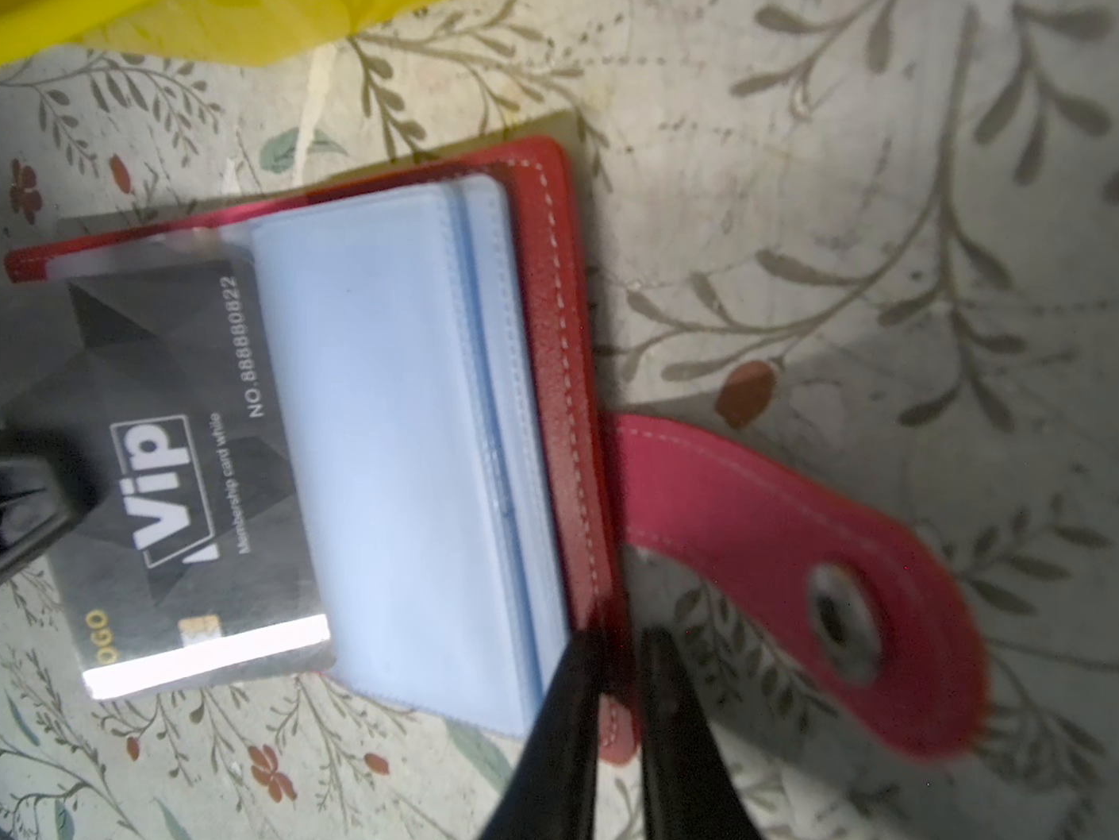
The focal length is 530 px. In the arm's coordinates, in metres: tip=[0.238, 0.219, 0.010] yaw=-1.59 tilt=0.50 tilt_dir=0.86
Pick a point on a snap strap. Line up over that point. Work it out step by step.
Snap strap: pixel (778, 549)
Where the gripper would land: (629, 662)
Error right in the image ≈ 0.025 m
Error up in the image ≈ 0.026 m
Image right, in the arm's axes = (cos(yaw), sin(yaw)) = (cos(-1.59), sin(-1.59)) = (-0.019, -1.000)
Image up, in the arm's axes = (-sin(yaw), cos(yaw)) = (1.000, -0.019)
Move = error right × image right + error up × image up = 0.025 × (-0.019, -1.000) + 0.026 × (1.000, -0.019) = (0.026, -0.025) m
Goal = tip + move = (0.238, 0.219) + (0.026, -0.025) = (0.264, 0.194) m
Length of the move = √(0.026² + (-0.025)²) = 0.036 m
Already lined up (within 0.02 m)? 0.036 ≥ 0.02, so no
